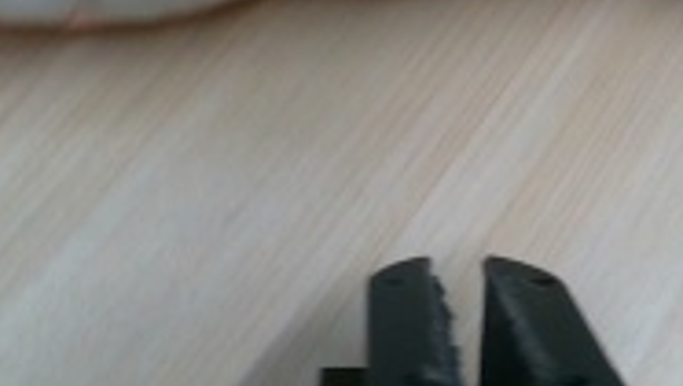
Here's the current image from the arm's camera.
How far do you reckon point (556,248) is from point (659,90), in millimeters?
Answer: ~37 mm
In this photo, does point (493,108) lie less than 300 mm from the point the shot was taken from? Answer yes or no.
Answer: Yes
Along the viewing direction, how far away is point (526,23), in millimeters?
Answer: ~143 mm
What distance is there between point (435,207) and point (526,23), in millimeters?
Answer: ~40 mm
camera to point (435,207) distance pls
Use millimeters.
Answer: ~126 mm
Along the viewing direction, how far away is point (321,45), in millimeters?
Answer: ~138 mm
